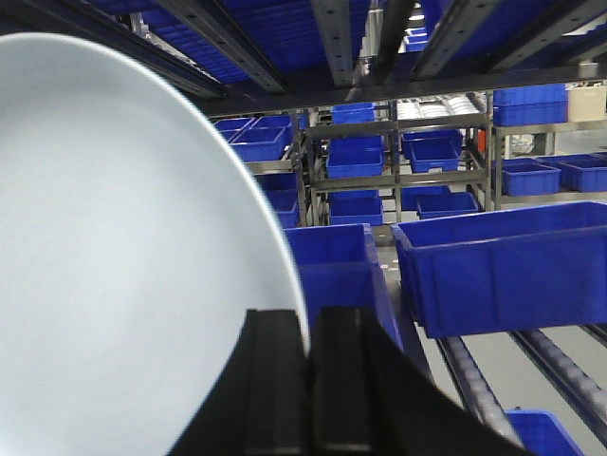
farther from camera: the point at (274,400) or the point at (344,334)? My answer is the point at (344,334).
Let me know the depth of the plate seen at (124,267). Approximately 16.9 centimeters.
From where the camera is, is the point at (602,321) the more distant one compared to the point at (363,397)? Yes.
Determine the distance from the point at (98,39) to the plate seen at (124,267). Roughly 66.0 centimeters.
the depth at the point at (83,83)? It's 15.9 centimeters away.
Tell me: the point at (162,424) or the point at (98,39), which is nearer the camera? The closer one is the point at (162,424).
